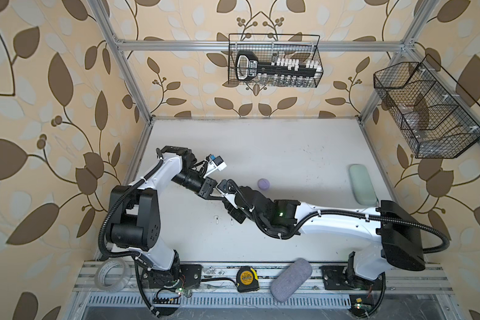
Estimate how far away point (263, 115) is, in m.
1.255
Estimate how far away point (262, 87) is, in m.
1.122
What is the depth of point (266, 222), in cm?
56.9
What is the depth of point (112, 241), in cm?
46.8
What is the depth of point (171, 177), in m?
0.601
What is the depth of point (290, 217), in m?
0.551
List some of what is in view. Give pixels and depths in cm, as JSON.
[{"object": "purple earbud charging case", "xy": [263, 184], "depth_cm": 96.7}, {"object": "green glasses case", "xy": [364, 190], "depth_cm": 93.9}, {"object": "aluminium frame", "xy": [95, 279], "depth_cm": 71.6}, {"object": "clear tape roll", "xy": [111, 274], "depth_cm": 77.1}, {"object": "yellow black tape measure", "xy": [247, 277], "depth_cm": 72.5}, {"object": "grey fabric glasses case", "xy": [292, 279], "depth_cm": 71.6}]
